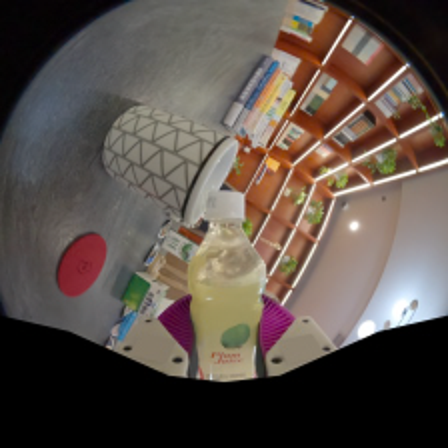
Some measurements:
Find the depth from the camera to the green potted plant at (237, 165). About 238.8 centimeters.
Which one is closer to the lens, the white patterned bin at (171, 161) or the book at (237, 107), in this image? The nearer one is the white patterned bin.
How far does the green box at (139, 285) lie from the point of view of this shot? It's about 32.4 centimeters away.
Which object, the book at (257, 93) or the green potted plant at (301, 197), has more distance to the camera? The green potted plant is the more distant one.
